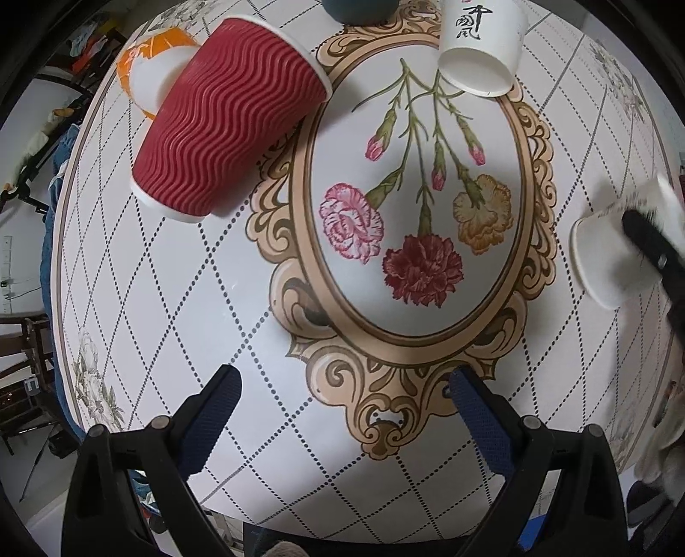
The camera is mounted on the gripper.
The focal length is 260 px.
Query: What is the distance between the camera and point <188, 161> (cm)? Just the number.
Result: 11.0
Query: Give the pixel coordinates of the red ribbed cup.
Result: <223, 120>
